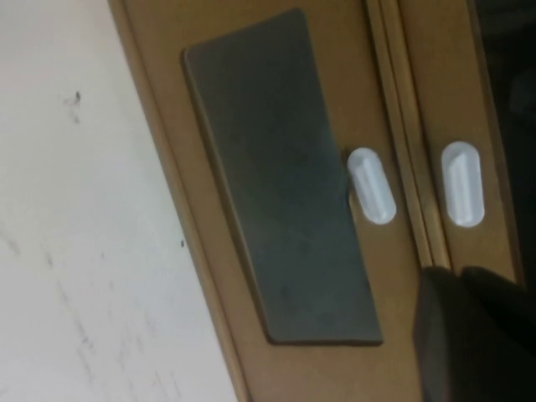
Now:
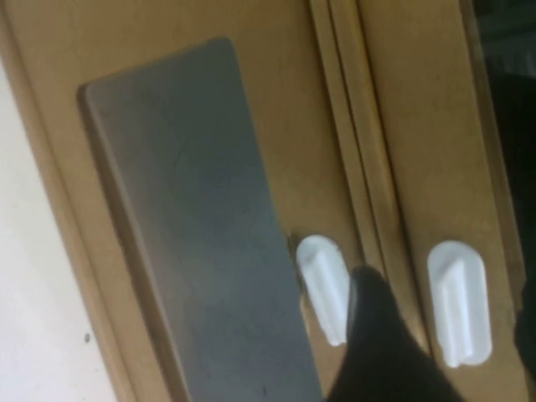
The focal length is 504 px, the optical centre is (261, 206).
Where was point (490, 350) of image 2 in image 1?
[483, 214]
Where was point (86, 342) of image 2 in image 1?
[182, 246]
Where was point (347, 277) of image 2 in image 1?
[384, 175]
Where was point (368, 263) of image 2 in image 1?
[399, 163]
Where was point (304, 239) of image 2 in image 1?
[353, 151]
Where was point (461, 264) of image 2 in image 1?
[463, 155]
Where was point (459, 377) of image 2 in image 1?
[461, 236]
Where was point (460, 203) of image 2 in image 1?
[461, 115]
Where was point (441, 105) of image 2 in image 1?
[448, 50]
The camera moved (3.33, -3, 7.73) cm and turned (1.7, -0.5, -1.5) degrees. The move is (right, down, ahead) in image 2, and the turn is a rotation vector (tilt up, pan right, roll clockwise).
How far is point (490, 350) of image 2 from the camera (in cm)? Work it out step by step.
Same point in image 1: (483, 214)
Lens distortion: small
With the camera's turn undone = (483, 214) rotated by (-1.7, 0.5, 1.5) degrees = (488, 235)
Disparity in y = 235 - 350 = -115 px
Pixels from centre = 235 - 206 = 29 px
Depth = (focal length × move down - pixels from centre × move ahead) / disparity = (504 × (-3) - 29 × 7.73) / (-115) = (-1512 - 224.17) / (-115) = -1736.17 / (-115) = 15.1 cm
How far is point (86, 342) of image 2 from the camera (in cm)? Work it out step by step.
Same point in image 1: (182, 246)
Lens distortion: small
With the camera's turn undone = (182, 246) rotated by (-1.7, 0.5, 1.5) degrees = (185, 259)
Disparity in x = 185 - 86 = 99 px
Pixels from centre = 185 - 261 = -76 px
Depth = (focal length × move right - pixels from centre × move ahead) / disparity = (504 × 3.33 - (-76) × 7.73) / 99 = (1678.32 - (-587.48)) / 99 = 2265.8 / 99 = 22.9 cm
